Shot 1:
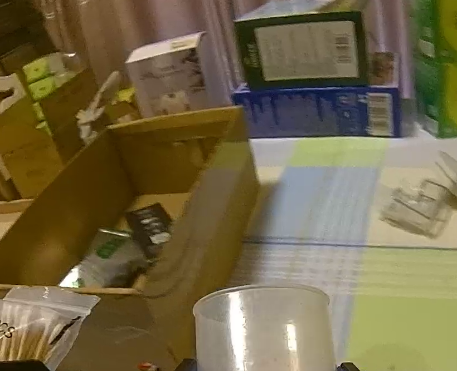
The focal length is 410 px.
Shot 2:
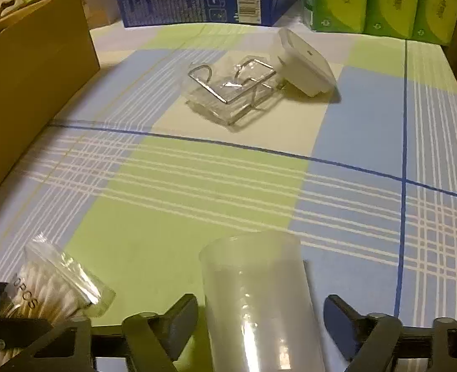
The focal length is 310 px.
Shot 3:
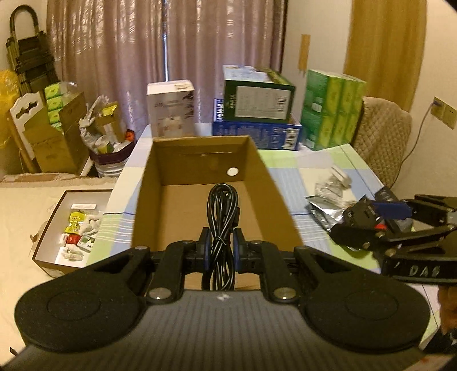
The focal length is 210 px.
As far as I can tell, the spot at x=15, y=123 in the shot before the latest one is 0.27m from the camera.
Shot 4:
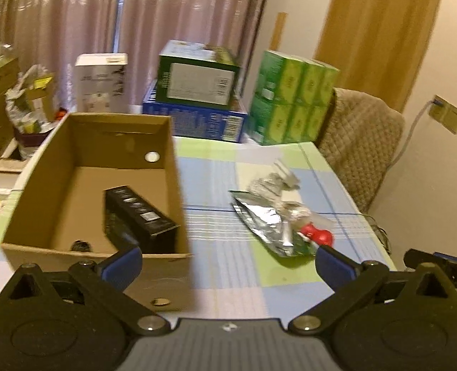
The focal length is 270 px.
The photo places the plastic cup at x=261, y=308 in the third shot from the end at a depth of 0.12m.
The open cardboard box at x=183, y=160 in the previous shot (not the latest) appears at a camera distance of 0.48m.
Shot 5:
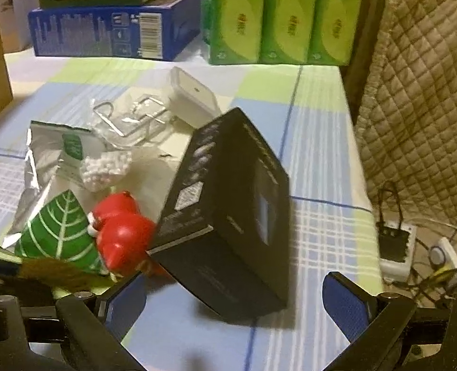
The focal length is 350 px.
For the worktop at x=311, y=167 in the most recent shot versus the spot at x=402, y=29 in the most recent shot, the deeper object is the spot at x=402, y=29 in the most recent shot.
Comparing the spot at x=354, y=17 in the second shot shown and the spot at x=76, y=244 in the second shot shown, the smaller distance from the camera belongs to the spot at x=76, y=244 in the second shot shown.
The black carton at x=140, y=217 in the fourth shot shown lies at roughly 0.33m from the camera.
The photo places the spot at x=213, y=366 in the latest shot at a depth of 0.20m.
